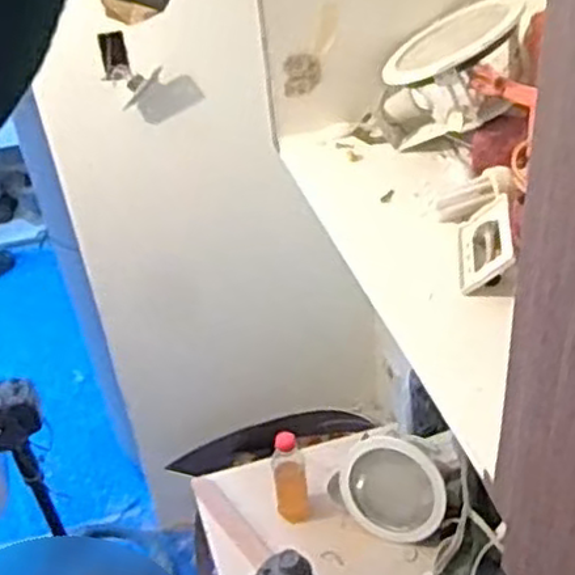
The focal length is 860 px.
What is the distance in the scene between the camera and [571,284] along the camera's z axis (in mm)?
444

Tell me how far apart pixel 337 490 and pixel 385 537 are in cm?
11.9

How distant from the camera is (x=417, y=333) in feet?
2.829

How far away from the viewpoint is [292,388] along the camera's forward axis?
246.6 centimetres

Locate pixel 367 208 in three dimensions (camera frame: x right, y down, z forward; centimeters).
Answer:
(9.7, -9.1, 104.5)

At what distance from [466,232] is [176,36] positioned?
1035mm

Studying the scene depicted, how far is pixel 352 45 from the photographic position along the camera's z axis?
1.176m

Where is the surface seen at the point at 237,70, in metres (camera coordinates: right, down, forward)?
(-0.096, -0.447, 1.911)

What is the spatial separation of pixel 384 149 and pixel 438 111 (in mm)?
89

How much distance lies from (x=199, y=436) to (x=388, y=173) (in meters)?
1.475

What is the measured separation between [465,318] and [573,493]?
1.244ft

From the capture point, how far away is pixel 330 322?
2.382 meters

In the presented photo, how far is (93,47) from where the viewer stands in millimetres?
1815

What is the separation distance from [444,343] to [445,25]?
49.4 centimetres

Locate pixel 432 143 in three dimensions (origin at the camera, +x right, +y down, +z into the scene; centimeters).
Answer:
(19.5, -18.8, 116.1)

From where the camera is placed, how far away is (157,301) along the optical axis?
221.6 cm

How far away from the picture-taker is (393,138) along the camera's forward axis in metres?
1.185

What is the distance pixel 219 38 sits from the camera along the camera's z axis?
185.3 centimetres
